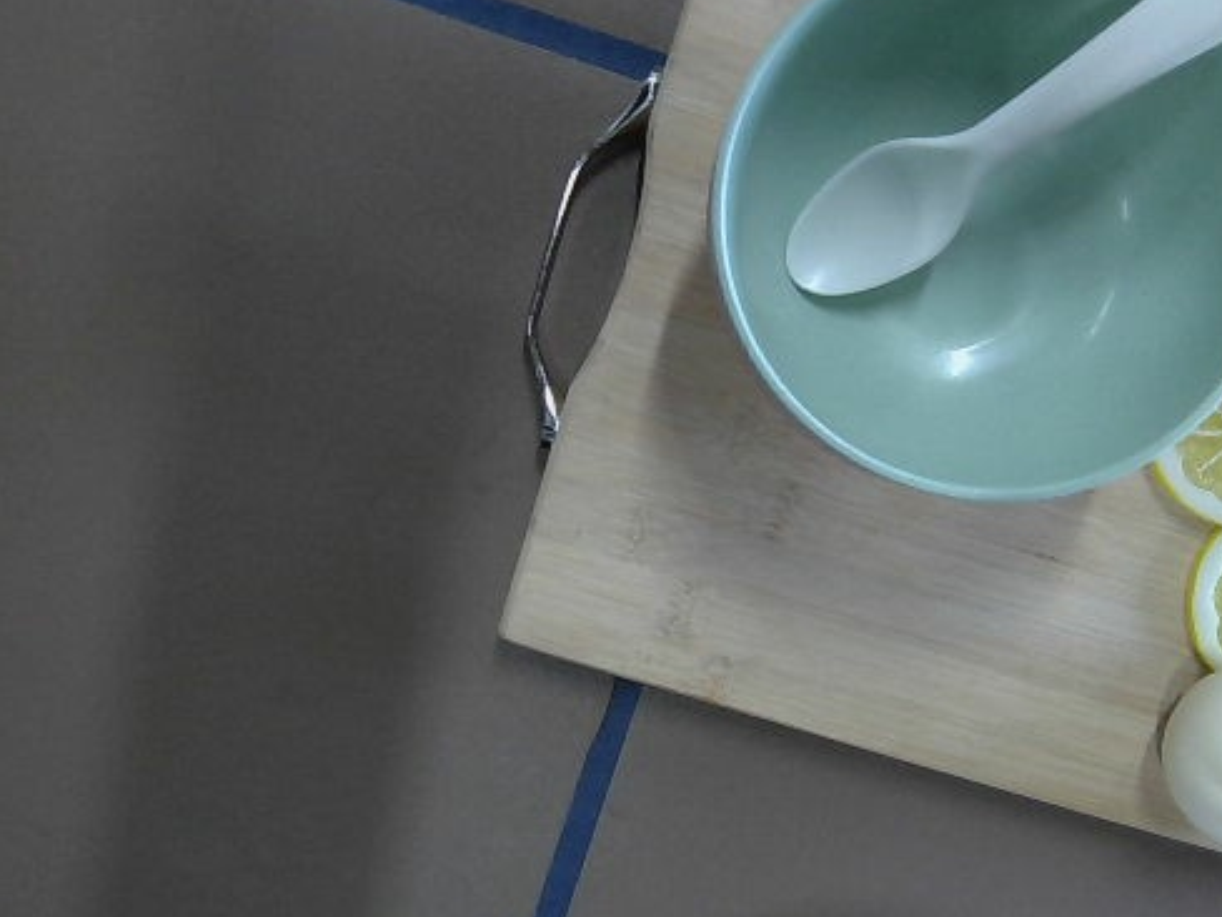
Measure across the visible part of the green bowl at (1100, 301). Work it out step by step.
Real size ≈ 13.5 cm
Edges: (804, 9), (1200, 417)
Apparent size = √((1200 - 804)² + (417 - 9)²) = 569 px
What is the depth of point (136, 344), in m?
0.35
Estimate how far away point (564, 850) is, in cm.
36.4
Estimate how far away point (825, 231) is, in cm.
31.4
